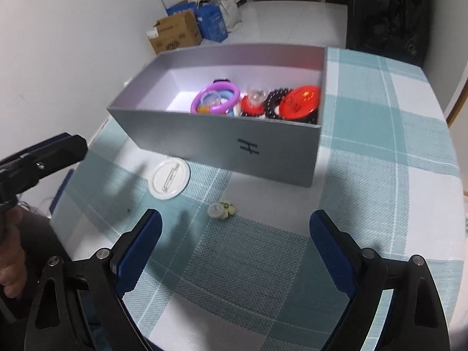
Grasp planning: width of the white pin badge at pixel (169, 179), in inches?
1.7 in.

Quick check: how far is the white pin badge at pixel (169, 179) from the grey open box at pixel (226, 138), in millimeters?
74 mm.

